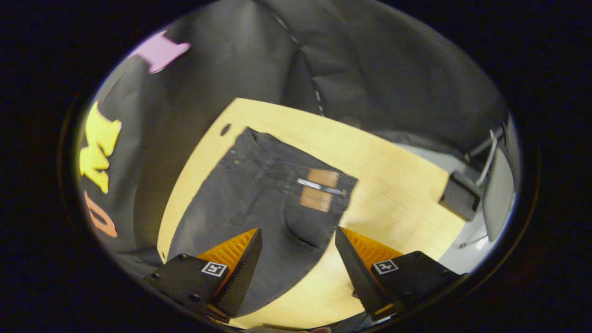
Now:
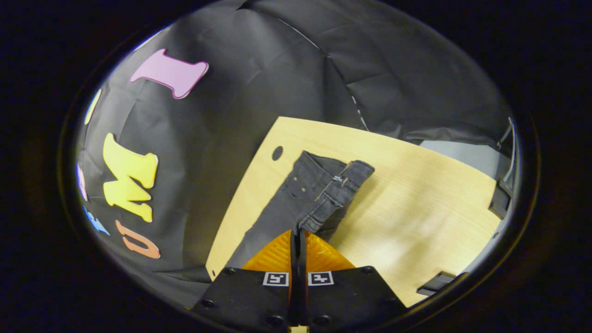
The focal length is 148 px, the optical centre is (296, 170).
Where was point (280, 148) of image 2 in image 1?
[229, 125]
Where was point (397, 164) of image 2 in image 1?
[328, 139]
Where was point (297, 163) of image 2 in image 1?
[238, 138]
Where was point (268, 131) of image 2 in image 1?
[223, 110]
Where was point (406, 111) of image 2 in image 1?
[368, 110]
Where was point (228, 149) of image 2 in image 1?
[183, 123]
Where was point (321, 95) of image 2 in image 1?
[283, 82]
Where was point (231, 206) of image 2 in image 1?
[177, 182]
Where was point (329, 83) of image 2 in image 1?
[295, 73]
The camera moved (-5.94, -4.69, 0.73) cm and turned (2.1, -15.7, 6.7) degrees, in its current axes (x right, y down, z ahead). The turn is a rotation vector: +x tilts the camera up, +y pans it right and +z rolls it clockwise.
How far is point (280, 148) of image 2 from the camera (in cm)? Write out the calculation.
Match in image 1: (229, 125)
Lens distortion: too large to triangulate
Depth ≈ 46.3 cm
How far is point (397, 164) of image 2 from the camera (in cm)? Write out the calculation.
Match in image 1: (328, 139)
Lens distortion: too large to triangulate
Depth ≈ 20.0 cm
